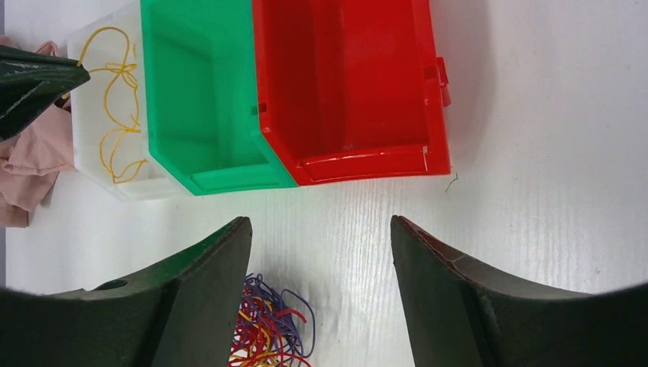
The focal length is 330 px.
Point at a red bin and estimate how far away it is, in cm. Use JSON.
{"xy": [351, 76], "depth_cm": 28.4}
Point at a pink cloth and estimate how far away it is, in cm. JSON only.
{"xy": [37, 156], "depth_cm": 46.2}
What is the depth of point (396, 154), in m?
0.23
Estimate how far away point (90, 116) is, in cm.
34.9
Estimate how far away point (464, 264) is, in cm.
8.9
